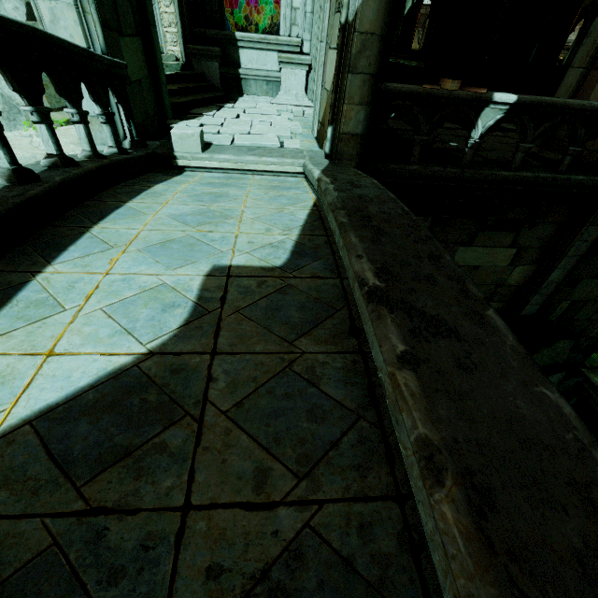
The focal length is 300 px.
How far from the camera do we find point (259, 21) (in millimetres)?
14602

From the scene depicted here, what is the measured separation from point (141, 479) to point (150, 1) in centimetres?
810

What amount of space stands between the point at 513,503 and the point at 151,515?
1353mm

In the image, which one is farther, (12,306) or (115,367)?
(12,306)

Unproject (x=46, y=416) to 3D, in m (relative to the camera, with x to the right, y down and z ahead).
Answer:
(-1.22, 0.57, 1.45)

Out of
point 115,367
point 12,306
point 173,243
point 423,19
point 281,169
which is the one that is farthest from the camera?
point 423,19

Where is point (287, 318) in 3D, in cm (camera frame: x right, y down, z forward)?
(-8, 13, 206)

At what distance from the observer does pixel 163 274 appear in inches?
91.9

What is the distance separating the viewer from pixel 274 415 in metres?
1.54

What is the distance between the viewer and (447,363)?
4.79 feet

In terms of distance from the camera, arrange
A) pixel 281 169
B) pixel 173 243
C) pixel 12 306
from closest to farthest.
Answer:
1. pixel 12 306
2. pixel 173 243
3. pixel 281 169

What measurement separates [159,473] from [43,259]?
2076 millimetres

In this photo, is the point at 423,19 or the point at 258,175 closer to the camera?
the point at 258,175

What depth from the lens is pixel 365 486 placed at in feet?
4.37

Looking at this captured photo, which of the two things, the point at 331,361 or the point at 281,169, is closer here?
the point at 331,361

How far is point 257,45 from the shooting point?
8742 mm

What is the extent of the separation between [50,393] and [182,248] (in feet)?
4.89

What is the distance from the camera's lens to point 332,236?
3.07 m

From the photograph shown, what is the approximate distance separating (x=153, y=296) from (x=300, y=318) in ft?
3.46

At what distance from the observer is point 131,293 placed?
2.13 m

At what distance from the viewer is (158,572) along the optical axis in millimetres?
1081

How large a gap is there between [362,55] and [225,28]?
22.5 ft

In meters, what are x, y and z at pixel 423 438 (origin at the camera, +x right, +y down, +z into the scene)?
(0.49, 0.55, 1.18)
